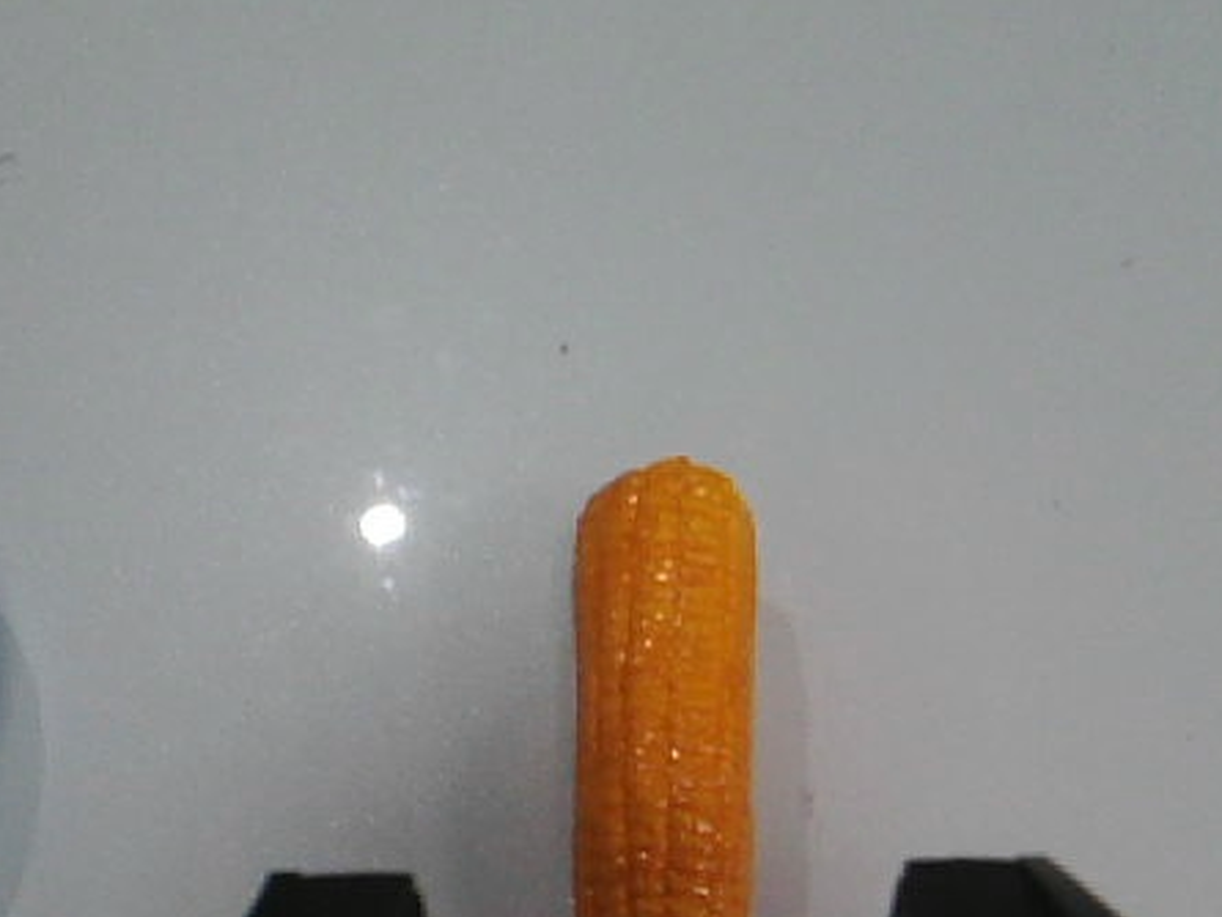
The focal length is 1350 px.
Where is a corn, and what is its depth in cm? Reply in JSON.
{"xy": [665, 536], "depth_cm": 30.8}
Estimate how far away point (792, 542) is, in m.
0.356
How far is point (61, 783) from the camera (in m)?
0.337
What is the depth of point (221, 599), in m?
0.357
